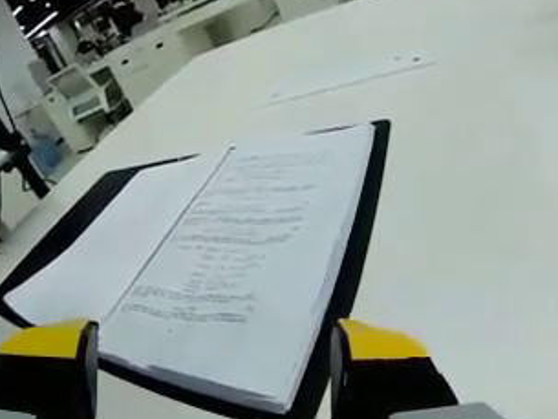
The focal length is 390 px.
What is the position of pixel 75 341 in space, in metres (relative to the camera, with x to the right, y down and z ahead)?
(-0.051, 0.036, 0.087)

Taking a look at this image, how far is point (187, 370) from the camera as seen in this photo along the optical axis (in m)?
0.233

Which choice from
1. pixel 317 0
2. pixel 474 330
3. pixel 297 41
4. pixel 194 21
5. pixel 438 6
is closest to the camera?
pixel 474 330

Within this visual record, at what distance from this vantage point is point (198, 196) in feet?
1.391

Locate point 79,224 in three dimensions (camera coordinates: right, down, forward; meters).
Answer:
(-0.286, 0.027, 0.508)

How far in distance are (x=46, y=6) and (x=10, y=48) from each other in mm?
1316

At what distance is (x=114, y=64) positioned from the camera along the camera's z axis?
8.989 feet

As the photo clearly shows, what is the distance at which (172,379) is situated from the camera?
9.40 inches

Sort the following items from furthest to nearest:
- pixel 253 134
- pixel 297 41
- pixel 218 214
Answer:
pixel 297 41 > pixel 253 134 > pixel 218 214

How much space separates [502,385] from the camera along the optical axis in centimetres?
16.2

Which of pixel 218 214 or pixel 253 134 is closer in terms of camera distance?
pixel 218 214

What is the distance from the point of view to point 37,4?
4.239m

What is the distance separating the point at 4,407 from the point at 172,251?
29.9 cm

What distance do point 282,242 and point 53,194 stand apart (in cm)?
57.8

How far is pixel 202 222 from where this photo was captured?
375 mm

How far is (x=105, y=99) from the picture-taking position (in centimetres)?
295.1

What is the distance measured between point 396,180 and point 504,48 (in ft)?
0.941

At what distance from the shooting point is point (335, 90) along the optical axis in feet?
1.718

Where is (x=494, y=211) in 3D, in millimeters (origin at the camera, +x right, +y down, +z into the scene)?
(158, 6, 252)

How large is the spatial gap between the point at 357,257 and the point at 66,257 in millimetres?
362

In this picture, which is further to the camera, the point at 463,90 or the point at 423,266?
the point at 463,90

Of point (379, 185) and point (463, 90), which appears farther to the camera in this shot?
point (463, 90)

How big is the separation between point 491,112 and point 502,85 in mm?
60
